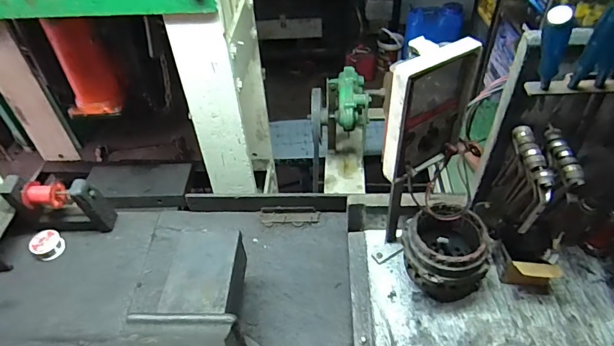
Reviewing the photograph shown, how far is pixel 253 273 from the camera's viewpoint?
0.83 meters

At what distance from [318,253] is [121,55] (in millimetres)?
672

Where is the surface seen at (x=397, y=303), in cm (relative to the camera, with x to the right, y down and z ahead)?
(15.6, 22.4, 72.5)

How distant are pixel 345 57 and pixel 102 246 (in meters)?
2.19

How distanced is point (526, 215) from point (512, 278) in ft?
0.54

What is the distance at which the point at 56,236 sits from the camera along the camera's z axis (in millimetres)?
878

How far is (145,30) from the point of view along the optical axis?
113.5 cm

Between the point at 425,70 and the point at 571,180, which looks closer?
the point at 425,70

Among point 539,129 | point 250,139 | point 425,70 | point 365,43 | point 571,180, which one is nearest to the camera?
point 425,70

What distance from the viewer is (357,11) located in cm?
275.3

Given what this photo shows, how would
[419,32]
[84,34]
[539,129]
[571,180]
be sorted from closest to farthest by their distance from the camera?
[571,180], [539,129], [84,34], [419,32]

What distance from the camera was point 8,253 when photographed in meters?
0.87

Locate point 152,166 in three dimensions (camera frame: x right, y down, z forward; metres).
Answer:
(-0.454, -0.018, 1.243)

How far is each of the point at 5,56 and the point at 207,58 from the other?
73.1 centimetres

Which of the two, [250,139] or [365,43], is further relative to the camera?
[365,43]

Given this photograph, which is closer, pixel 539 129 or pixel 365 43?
pixel 539 129

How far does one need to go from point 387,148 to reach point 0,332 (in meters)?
0.76

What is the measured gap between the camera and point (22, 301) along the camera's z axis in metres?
0.81

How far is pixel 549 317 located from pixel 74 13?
0.95m

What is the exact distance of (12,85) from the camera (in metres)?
1.21

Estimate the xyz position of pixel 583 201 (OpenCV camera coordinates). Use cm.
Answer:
(47.6, 4.9, 72.9)

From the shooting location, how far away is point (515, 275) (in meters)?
0.72

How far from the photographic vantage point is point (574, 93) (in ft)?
1.83
